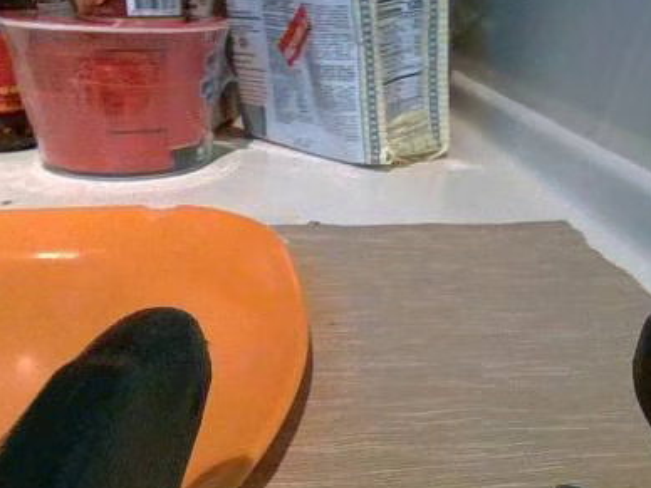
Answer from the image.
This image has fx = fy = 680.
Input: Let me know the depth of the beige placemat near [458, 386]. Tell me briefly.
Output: Around 0.199 metres.
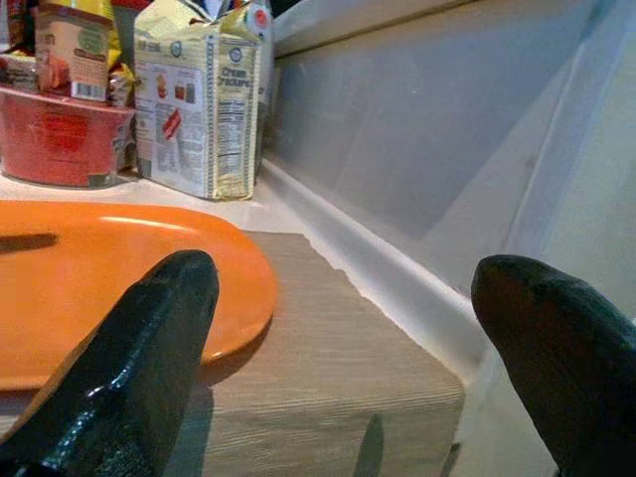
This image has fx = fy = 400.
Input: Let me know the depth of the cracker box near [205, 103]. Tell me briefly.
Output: Around 0.423 metres.
